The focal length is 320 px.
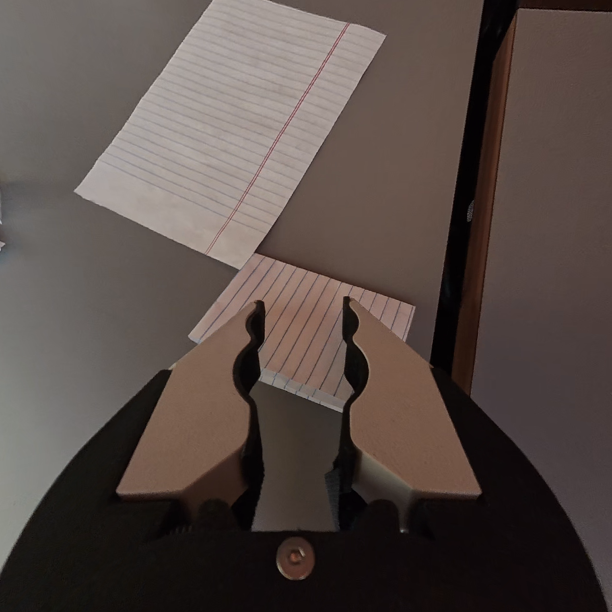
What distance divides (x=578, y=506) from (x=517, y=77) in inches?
9.10

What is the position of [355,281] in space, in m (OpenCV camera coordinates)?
(0.027, -0.012, 0.177)

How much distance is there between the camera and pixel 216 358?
9.7 cm

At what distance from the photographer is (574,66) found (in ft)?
0.660

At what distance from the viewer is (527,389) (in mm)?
151

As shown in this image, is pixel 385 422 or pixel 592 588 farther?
pixel 385 422

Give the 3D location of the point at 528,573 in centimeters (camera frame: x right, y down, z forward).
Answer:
(3.5, 4.3, 4.8)

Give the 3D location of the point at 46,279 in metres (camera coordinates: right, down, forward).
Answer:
(-0.156, -0.014, 0.196)

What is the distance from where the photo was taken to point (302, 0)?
0.240 m

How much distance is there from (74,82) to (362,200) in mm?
221

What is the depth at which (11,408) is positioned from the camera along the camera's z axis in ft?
0.572

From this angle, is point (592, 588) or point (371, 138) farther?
point (371, 138)

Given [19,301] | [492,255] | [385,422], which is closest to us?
[385,422]

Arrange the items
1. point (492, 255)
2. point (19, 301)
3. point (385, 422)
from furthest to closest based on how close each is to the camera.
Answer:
1. point (19, 301)
2. point (492, 255)
3. point (385, 422)

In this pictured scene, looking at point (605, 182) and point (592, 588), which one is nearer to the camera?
point (592, 588)

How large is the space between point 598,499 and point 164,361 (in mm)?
215

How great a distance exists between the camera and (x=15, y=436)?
169mm

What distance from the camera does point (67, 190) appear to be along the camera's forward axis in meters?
0.214

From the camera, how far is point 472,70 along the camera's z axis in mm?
209

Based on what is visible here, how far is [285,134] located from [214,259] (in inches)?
3.57

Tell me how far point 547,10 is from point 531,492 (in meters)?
0.284

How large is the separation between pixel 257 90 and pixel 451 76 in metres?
0.120

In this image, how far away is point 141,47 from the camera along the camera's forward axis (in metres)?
0.243
